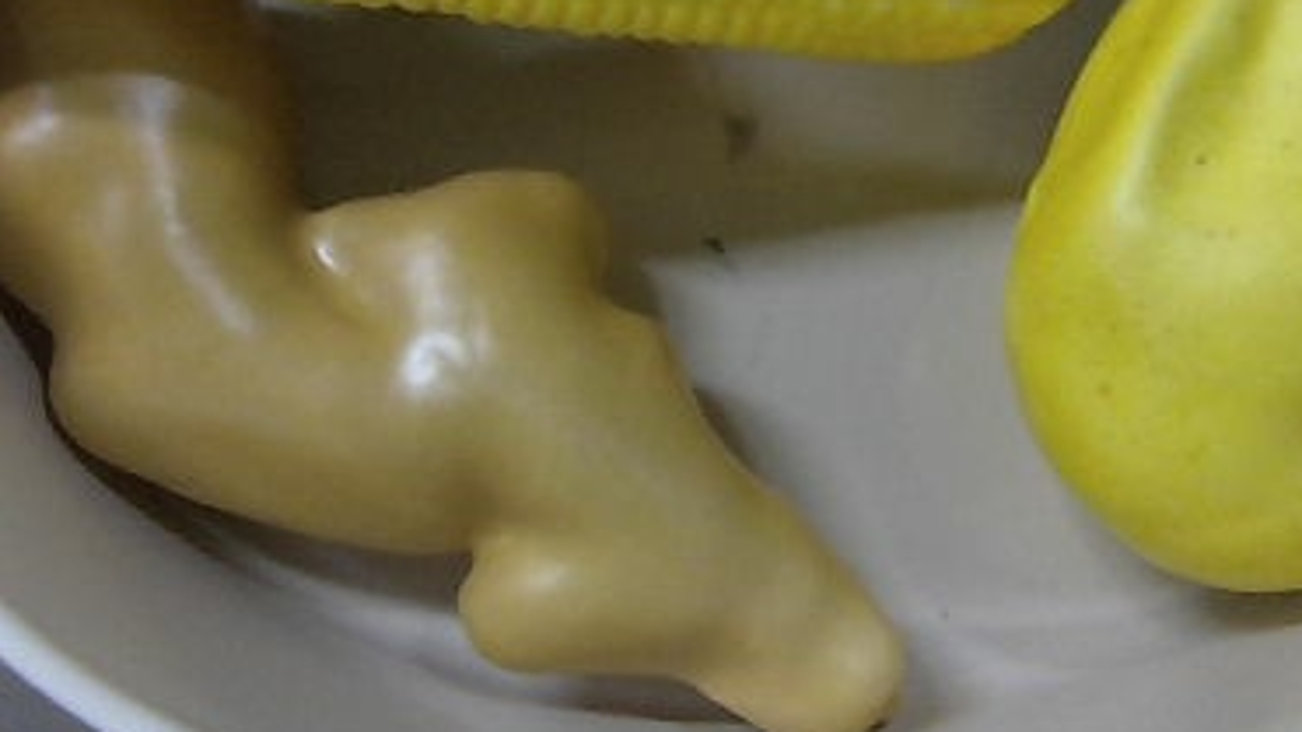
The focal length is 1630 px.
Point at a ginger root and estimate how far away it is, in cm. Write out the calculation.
Position in the image: (393, 373)
Edges: (326, 539), (516, 172)
Span in pixels = √((516 − 326)² + (539 − 172)²) = 413 px
Actual span ≈ 4.6 cm
Distance from the camera = focal length × actual span ÷ span in pixels = 1630 × 4.6 ÷ 413 = 18.2 cm
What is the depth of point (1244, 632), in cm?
19.8
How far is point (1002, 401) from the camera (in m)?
0.22
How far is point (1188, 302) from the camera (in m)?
0.18
